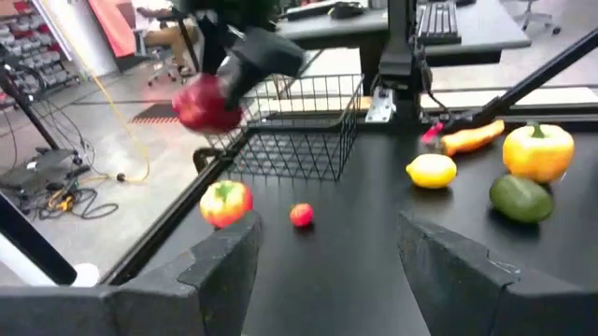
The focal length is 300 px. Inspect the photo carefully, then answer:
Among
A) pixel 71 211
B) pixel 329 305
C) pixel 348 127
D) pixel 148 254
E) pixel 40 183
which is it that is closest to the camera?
pixel 329 305

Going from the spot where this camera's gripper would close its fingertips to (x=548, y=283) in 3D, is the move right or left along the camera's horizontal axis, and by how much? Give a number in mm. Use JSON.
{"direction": "right", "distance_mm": 38}

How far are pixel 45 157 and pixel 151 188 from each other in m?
1.38

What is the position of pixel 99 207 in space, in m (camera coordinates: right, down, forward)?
(-1.494, 0.273, 2.217)

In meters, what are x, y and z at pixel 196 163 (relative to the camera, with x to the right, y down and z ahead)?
(-0.231, -0.015, 0.666)

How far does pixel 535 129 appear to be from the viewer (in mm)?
424

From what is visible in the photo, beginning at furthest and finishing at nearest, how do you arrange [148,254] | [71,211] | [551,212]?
[71,211], [148,254], [551,212]

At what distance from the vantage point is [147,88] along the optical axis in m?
4.66

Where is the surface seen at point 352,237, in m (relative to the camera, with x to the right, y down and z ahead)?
(0.071, 0.093, 0.422)

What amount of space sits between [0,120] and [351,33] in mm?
4638

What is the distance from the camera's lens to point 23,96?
2522mm

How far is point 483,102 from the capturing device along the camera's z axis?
2.109 feet

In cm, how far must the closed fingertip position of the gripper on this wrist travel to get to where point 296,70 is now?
20.9

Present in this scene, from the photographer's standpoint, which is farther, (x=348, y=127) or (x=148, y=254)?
(x=348, y=127)

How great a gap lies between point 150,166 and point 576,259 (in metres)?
2.77

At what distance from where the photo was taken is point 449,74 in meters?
3.10

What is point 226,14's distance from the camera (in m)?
0.29

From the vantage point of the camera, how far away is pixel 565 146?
0.40 metres

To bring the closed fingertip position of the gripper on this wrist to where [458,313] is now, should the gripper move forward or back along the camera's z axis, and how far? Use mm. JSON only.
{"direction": "back", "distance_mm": 40}

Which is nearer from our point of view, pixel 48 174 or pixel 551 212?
pixel 551 212

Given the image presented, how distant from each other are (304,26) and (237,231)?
42.56 inches

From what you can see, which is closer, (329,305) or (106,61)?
(329,305)

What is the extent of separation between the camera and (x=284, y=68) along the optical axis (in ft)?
0.90

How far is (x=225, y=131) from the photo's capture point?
1.155ft

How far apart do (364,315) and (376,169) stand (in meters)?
0.27

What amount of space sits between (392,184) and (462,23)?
84.6 centimetres

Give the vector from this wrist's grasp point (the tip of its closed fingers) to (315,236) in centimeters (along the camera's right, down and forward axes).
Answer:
(1.0, 7.6, 32.7)
